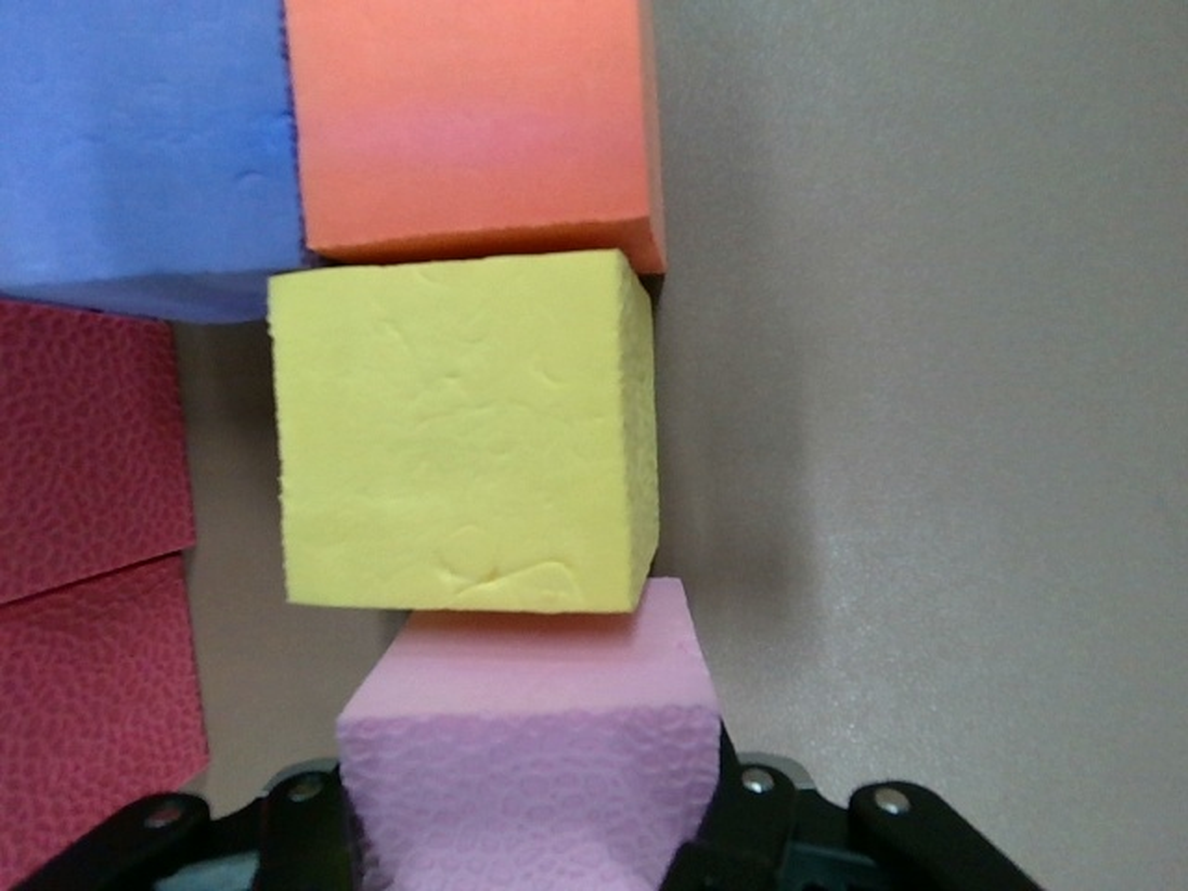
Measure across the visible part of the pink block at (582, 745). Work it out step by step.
Actual size ~ 6.0 cm
Opposite edges: (345, 784), (719, 724)
Size in pixels = sqrt((719 - 345)**2 + (784 - 724)**2) = 379 px
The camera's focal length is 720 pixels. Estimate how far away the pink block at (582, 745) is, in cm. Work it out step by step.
Distance = focal length * actual size / size in pixels = 720 * 6.0 / 379 = 11.4 cm
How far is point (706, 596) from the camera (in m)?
0.17
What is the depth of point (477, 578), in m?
0.12
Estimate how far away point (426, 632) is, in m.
0.14
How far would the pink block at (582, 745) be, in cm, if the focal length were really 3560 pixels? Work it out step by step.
Distance = focal length * actual size / size in pixels = 3560 * 6.0 / 379 = 56.4 cm
